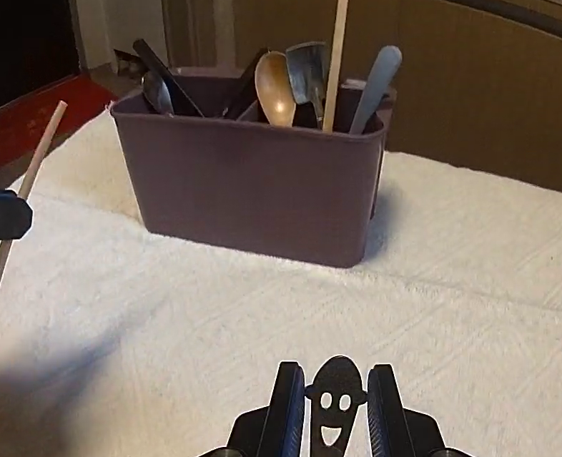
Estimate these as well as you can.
Query: distance from camera to the spot at x=146, y=202? Answer in a sentence.
Result: Relative to the camera, the spot at x=146, y=202 sits at a depth of 32.7 cm.
Query: What is the depth value of the spot at x=558, y=206? Answer in a sentence.
Result: Looking through the camera, the spot at x=558, y=206 is about 35.6 cm away.
Query: Distance of the spot at x=324, y=13 from the lens? Answer in a sentence.
Result: The camera's distance to the spot at x=324, y=13 comes out to 85.3 cm.
Query: What's the length of the vector from the spot at x=324, y=13 to the spot at x=51, y=367? Answer in a sentence.
Result: From the spot at x=324, y=13 to the spot at x=51, y=367 it is 84.3 cm.
Query: What is the distance between the camera and the spot at x=191, y=58? Answer in a sentence.
Result: The camera's distance to the spot at x=191, y=58 comes out to 107.1 cm.
Query: Find the distance between the spot at x=51, y=367 and the camera. Answer in a sentence.
Result: Relative to the camera, the spot at x=51, y=367 sits at a depth of 25.3 cm.
Query: What depth does the camera see the spot at x=550, y=336 at? Answer in a sentence.
Result: Relative to the camera, the spot at x=550, y=336 sits at a depth of 24.9 cm.
Query: Please report the distance between the lens and the spot at x=181, y=360. Answer in a sentence.
Result: From the lens, the spot at x=181, y=360 is about 25.6 cm away.
